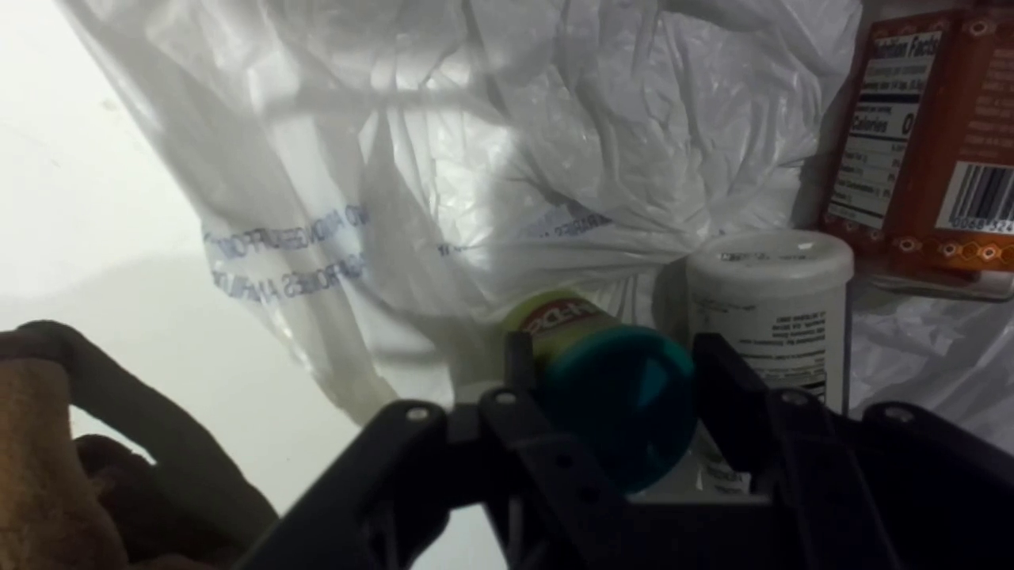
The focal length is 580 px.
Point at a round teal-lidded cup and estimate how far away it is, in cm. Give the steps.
Pixel: (618, 399)
Endpoints: (529, 299), (685, 451)
Apparent span = sqrt((685 - 529)^2 + (451 - 299)^2) = 218 px
Actual span ≈ 6.5 cm
Distance from the camera = focal length * actual span / apparent span = 580 * 6.5 / 218 = 17.3 cm
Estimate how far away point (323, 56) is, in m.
0.163
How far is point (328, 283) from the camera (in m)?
0.152
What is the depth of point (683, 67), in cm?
17.4
